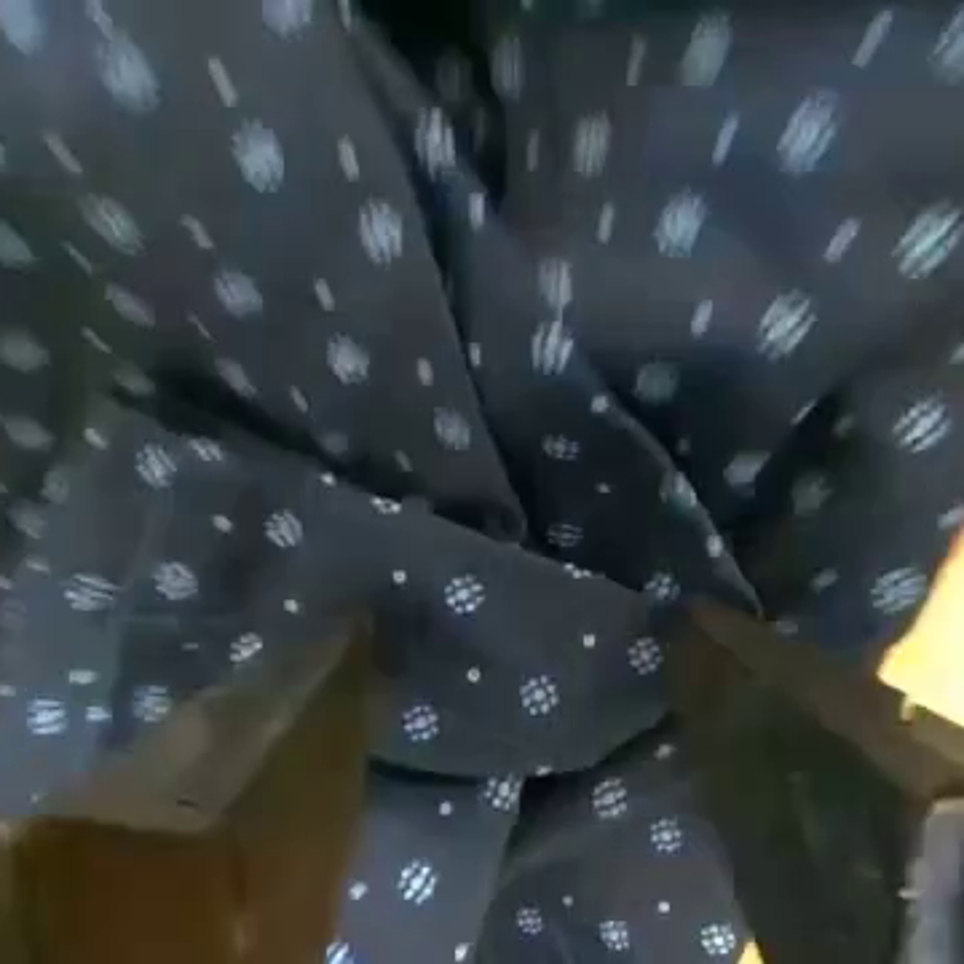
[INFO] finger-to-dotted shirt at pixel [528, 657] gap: 3 mm.
